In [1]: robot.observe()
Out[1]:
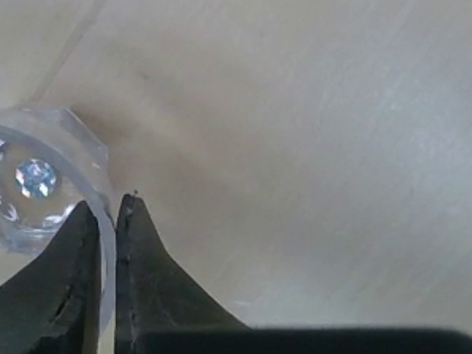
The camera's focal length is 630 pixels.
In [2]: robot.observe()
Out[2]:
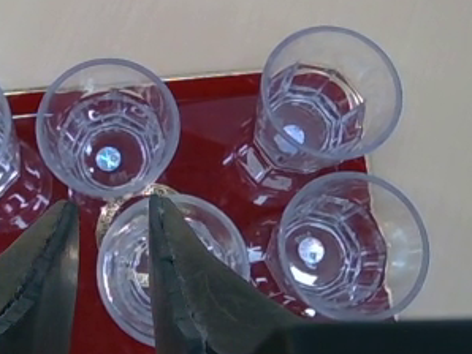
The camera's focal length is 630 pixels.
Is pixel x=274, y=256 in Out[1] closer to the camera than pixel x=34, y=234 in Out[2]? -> No.
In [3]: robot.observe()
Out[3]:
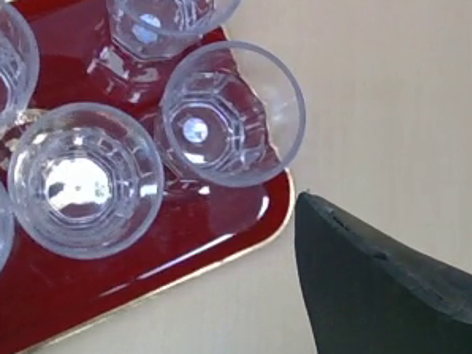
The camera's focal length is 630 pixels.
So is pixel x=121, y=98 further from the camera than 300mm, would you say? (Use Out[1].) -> No.
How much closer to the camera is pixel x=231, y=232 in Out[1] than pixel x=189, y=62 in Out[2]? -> 156mm.
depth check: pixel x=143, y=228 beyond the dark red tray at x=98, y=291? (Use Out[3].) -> No.
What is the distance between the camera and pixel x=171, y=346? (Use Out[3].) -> ~329mm.
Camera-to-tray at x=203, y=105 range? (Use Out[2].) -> ~354mm.
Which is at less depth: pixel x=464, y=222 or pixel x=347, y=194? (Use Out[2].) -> Pixel x=347, y=194.
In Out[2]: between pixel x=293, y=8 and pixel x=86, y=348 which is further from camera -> Pixel x=293, y=8.
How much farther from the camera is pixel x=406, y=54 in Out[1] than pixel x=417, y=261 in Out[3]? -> 81mm.
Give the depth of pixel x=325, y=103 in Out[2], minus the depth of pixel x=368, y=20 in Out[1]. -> 170mm.
